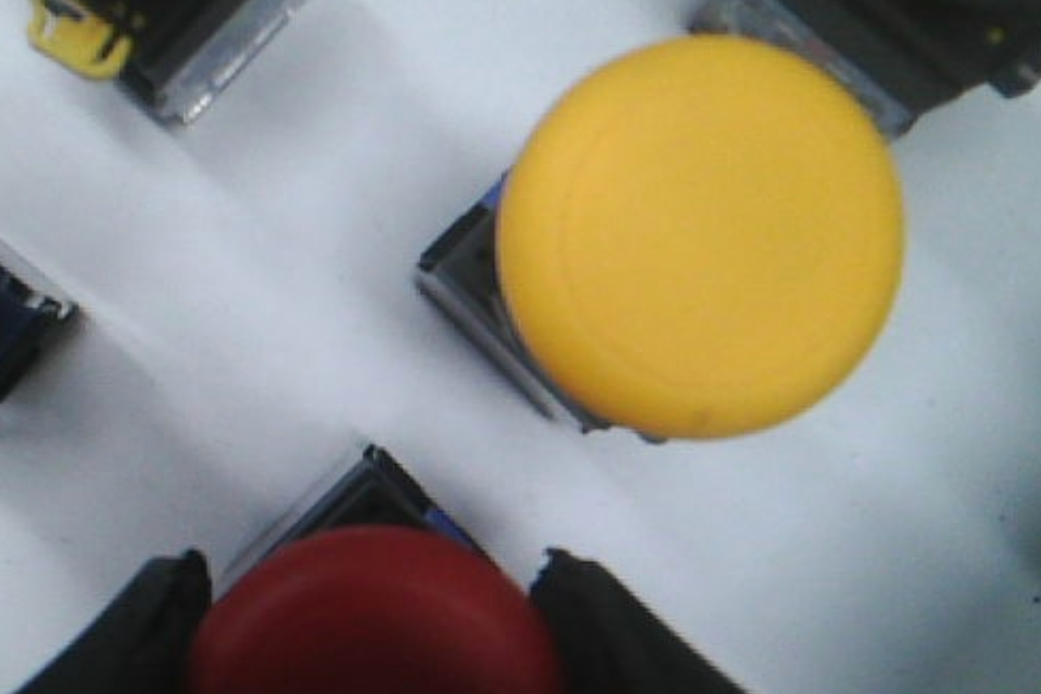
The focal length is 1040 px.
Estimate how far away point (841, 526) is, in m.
0.176
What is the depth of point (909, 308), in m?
0.176
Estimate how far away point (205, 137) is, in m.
0.172
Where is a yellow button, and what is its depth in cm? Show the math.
Pixel: (702, 214)
Edges: (498, 237), (903, 237)
Size in the image = 903 - 498 = 405 px
Physical size ≈ 3.8 cm
Distance from the camera = focal length × physical size / size in the image = 1040 × 3.8 / 405 = 9.8 cm
